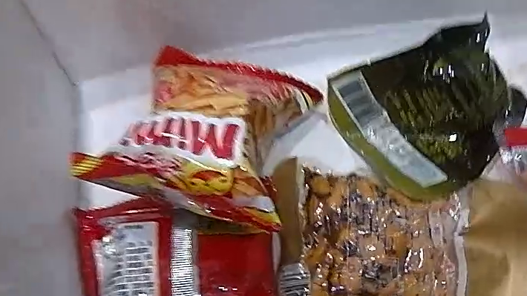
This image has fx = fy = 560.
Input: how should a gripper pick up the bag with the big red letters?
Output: gently, so the contents don't get crushed
Input: Jaw opening for the dark green pack at x=430, y=111?
Output: around 80mm
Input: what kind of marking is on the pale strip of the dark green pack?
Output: it has a barcode made of thin dark lines.
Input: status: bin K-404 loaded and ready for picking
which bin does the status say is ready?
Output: bin K-404
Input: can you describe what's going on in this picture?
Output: several shiny packets are lying together inside a whitish container. they come in different colours, and some of them overlap. another packet is partly cut off at the right edge.
